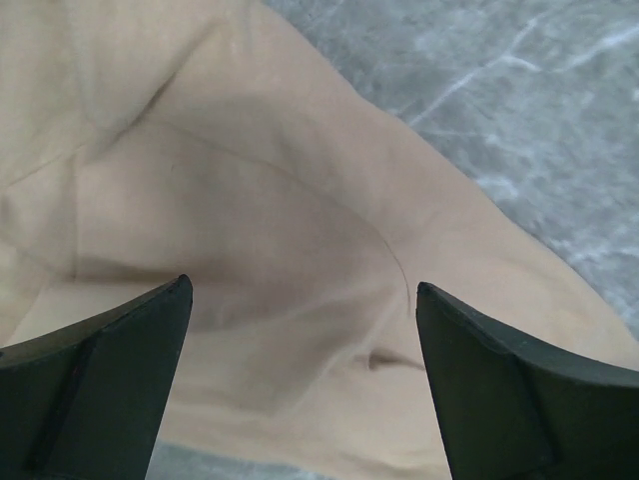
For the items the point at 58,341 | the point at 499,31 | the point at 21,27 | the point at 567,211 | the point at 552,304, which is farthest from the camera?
the point at 552,304

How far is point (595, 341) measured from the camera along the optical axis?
34.7 centimetres

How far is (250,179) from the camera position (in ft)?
0.647

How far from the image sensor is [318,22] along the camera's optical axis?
17.8cm

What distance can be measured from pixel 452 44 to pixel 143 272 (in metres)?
0.199

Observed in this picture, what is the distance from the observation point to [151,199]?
18.5cm

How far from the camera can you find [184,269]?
0.671ft

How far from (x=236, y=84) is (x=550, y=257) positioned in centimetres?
25.8

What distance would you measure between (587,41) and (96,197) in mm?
286

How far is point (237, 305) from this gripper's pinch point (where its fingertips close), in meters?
0.086

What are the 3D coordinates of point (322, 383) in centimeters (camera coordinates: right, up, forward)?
(0.3, -9.7, 26.9)

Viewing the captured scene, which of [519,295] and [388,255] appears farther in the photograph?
[519,295]

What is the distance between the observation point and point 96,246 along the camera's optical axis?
185mm

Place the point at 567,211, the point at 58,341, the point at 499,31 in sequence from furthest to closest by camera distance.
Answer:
the point at 567,211 > the point at 499,31 > the point at 58,341

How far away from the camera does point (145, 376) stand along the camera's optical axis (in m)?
0.111

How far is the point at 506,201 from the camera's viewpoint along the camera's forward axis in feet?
0.851

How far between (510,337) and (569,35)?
0.724 ft

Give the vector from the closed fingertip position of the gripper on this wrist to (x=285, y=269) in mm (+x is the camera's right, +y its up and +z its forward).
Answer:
(-13, 2, 75)

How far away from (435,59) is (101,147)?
6.68 inches

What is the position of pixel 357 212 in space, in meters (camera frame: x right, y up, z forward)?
(0.023, 0.017, 0.225)

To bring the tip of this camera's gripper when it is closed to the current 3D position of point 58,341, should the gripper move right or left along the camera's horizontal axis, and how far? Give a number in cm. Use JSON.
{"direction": "left", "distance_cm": 5.2}

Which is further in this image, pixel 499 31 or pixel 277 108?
pixel 499 31

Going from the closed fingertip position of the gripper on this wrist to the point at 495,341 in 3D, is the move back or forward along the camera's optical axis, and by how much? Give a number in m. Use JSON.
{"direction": "back", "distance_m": 0.061}

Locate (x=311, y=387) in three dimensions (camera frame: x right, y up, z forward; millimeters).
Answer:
(-5, -99, 267)

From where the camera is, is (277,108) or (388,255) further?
(388,255)

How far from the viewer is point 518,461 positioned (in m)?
0.074

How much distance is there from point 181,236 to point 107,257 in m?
0.036
